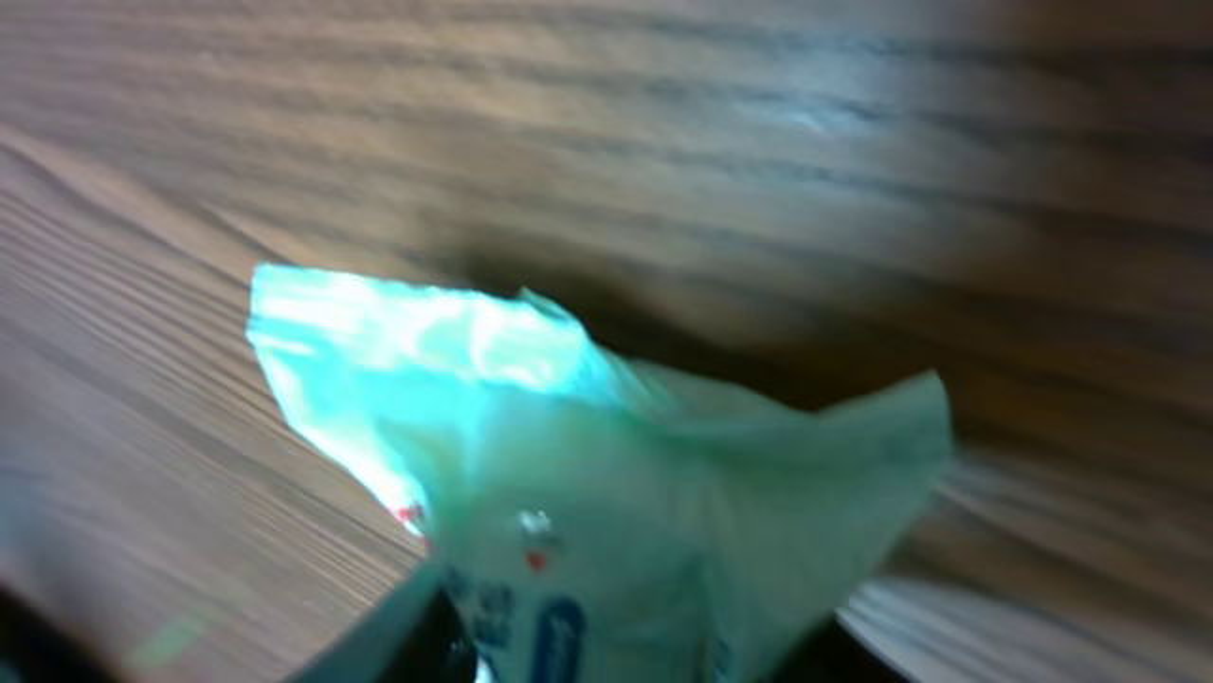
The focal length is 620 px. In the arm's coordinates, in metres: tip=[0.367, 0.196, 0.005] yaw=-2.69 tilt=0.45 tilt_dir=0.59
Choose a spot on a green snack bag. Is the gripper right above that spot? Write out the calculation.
Green snack bag: at (654, 515)
Where the gripper would land: (631, 513)
Offset right in the picture ≈ 0.011 m
Offset up in the picture ≈ 0.019 m
Picture right, in the arm's axes = (cos(yaw), sin(yaw)) = (cos(-2.69), sin(-2.69)) = (-0.900, -0.436)
Picture up, in the arm's axes = (-sin(yaw), cos(yaw)) = (0.436, -0.900)
Move = offset right * picture right + offset up * picture up = 0.011 * (-0.900, -0.436) + 0.019 * (0.436, -0.900) = (-0.002, -0.022) m
New position = tip + move = (0.367, 0.196) + (-0.002, -0.022) = (0.365, 0.174) m
Distance to move = sqrt((-0.002)^2 + (-0.022)^2) = 0.022 m
Lined up (within 0.02 m)? 0.022 >= 0.02, so no
